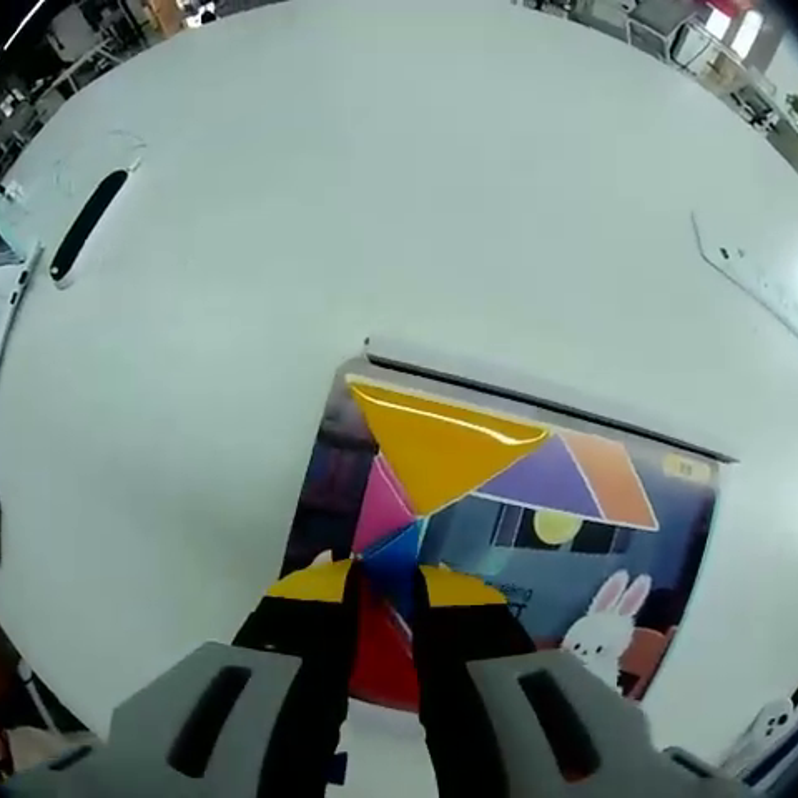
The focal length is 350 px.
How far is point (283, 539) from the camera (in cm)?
15.2
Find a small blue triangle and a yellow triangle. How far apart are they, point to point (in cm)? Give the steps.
Small blue triangle: at (389, 561), depth: about 12.7 cm
Yellow triangle: at (441, 448), depth: about 13.5 cm
Gap across the image: about 4.9 cm
Depth gap = 13.5 - 12.7 = 0.8 cm
Distance = sqrt(gap across the image^2 + depth gap^2) = sqrt(4.9^2 + 0.8^2) = 5.0 cm
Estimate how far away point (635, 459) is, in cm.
12.4
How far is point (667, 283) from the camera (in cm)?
16.1
